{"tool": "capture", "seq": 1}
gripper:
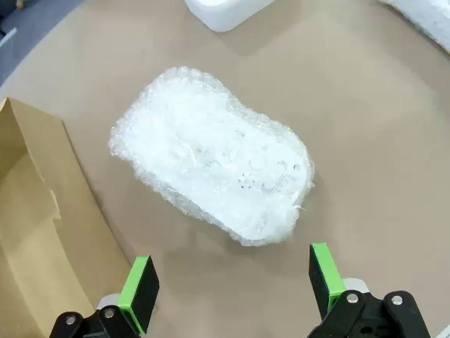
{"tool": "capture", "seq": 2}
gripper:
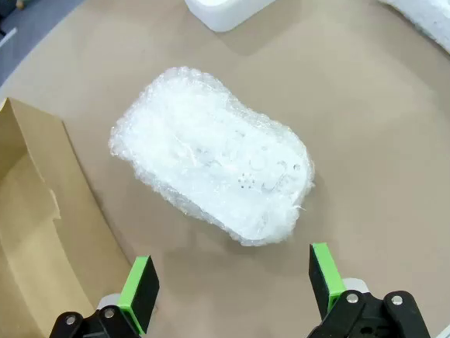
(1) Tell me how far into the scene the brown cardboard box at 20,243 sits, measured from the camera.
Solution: about 28.2 centimetres
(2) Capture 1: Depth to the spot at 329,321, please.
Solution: about 8.1 centimetres
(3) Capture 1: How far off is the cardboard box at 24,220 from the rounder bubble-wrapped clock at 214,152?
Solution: about 27.0 centimetres
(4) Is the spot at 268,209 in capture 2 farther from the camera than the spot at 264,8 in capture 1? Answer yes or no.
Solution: no
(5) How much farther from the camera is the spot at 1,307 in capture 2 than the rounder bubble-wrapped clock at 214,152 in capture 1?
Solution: 3.9 centimetres
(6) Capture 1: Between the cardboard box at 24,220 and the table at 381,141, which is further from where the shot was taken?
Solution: the cardboard box
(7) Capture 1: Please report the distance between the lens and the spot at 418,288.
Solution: about 20.7 centimetres
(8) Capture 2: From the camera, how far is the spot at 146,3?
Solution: about 29.8 centimetres
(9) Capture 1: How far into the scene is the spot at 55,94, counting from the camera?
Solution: about 30.4 centimetres
